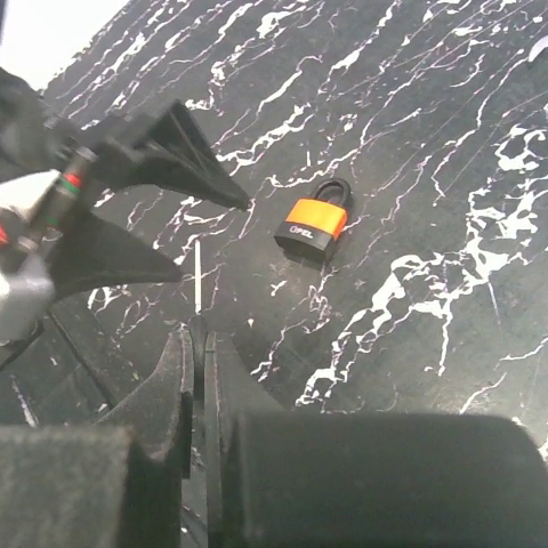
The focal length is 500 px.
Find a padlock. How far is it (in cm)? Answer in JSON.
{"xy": [307, 234], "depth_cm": 37.7}
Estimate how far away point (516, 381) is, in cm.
29.8
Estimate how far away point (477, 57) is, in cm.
41.5
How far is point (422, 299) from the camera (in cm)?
34.4
